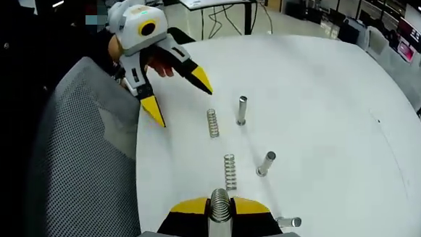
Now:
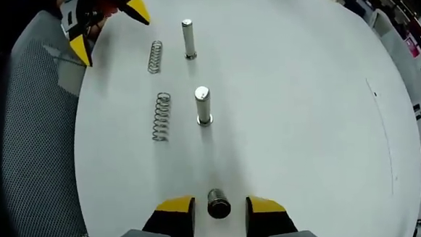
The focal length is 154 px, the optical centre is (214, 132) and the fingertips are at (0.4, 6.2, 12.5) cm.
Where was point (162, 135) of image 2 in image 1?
[233, 186]
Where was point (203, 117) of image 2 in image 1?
[263, 169]
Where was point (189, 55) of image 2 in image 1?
[240, 121]
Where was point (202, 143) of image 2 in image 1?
[263, 188]
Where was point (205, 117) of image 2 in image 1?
[264, 169]
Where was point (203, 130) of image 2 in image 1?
[262, 179]
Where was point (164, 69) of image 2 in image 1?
[222, 134]
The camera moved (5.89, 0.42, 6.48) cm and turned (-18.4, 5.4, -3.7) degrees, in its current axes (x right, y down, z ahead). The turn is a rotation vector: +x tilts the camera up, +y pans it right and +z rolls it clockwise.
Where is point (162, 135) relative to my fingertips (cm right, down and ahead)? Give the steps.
Same point in image 1: (233, 186)
Lens distortion: small
Without the rotation = (233, 186) rotated by (18.4, -5.4, 3.7) degrees = (216, 135)
Parallax in x = 216 - 162 = 54 px
Pixels from centre = 216 - 214 = 2 px
Depth = (focal length * move right - pixels from centre * move ahead) / parallax = (154 * 5.89 - 2 * 6.48) / 54 = (907.06 - 12.96) / 54 = 894.1 / 54 = 16.6 cm
Right of the camera ≈ -5.8 cm
Down from the camera ≈ 0.4 cm
Offset = (right, down, depth) - fingertips = (-5.8, 0.4, 16.6) - (0.4, 6.2, 12.5) = (-6.2, -5.8, 4.1) cm
Would the fingertips close on that exact spot? no
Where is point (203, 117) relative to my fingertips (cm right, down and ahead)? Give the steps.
Same point in image 1: (263, 169)
Lens distortion: too large to triangulate
Depth ≈ 14.4 cm
Right of the camera = (x - centre x) * depth / focal length = (203 - 214) * 14.4 / 154 = -1.0 cm
Down from the camera = (y - centre y) * depth / focal length = (117 - 132) * 14.4 / 154 = -1.4 cm
Offset = (right, down, depth) - fingertips = (-1.0, -1.4, 14.4) - (0.4, 6.2, 12.5) = (-1.4, -7.6, 1.9) cm
Would the fingertips close on that exact spot? no
